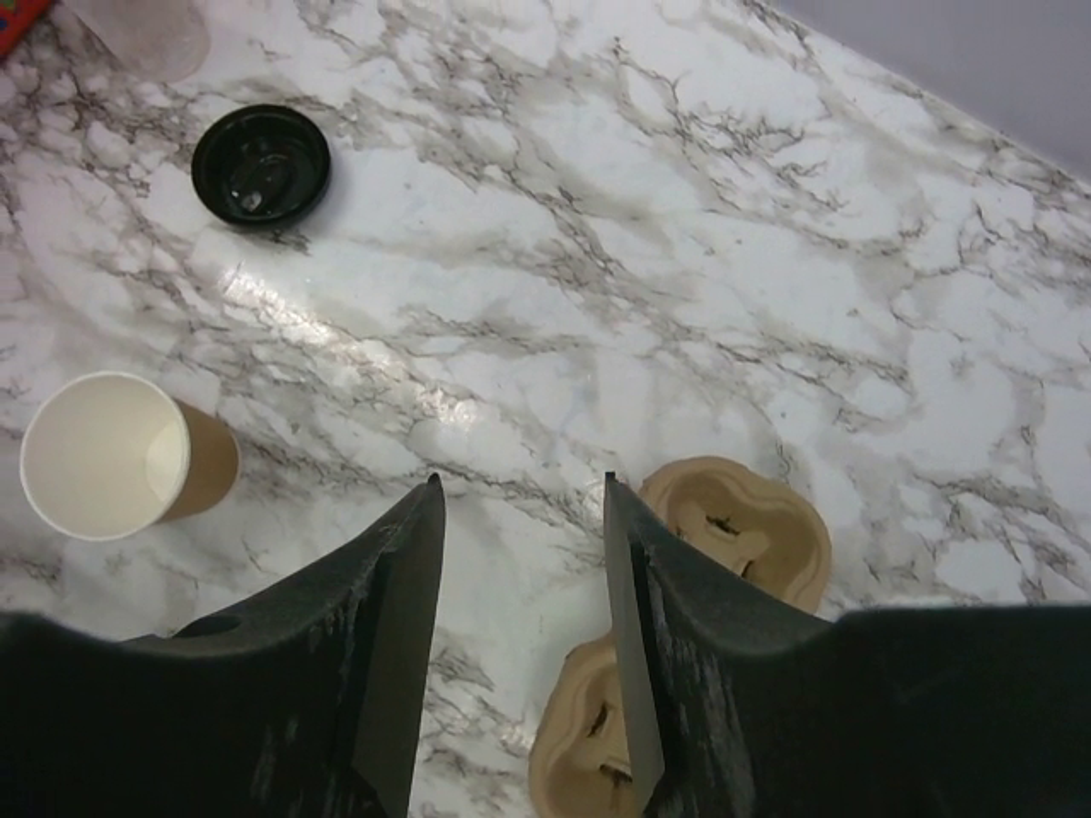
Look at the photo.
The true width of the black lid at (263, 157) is 90 mm.
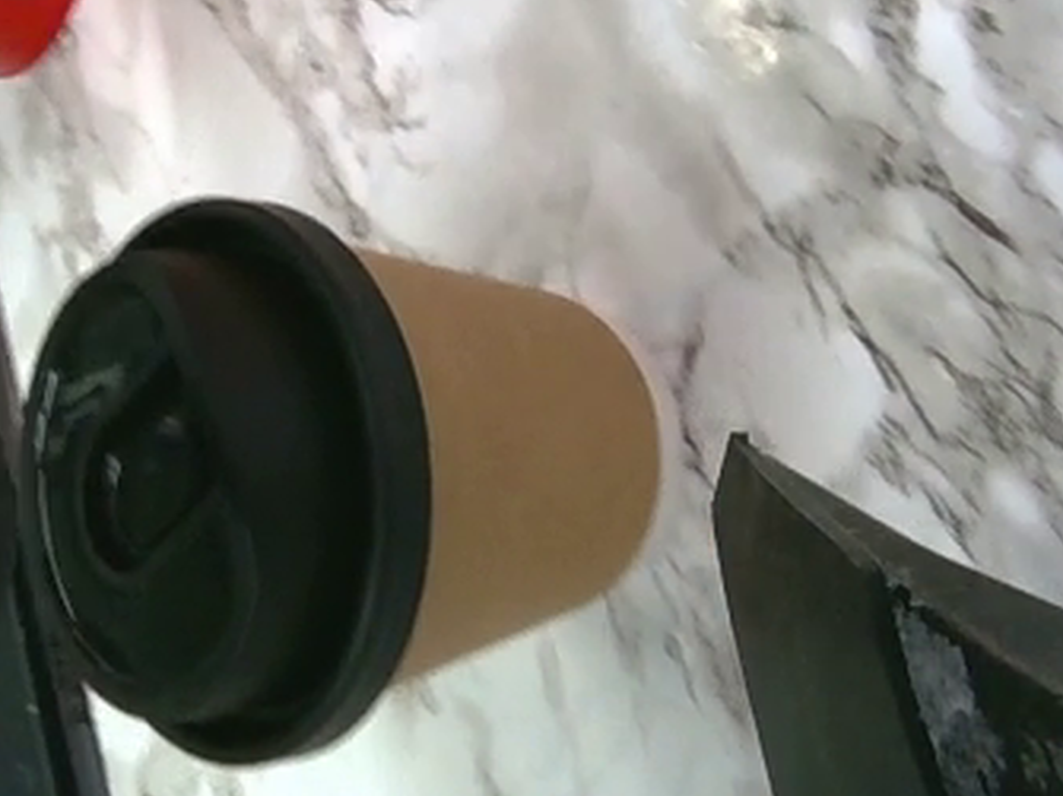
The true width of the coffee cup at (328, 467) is 80 mm.
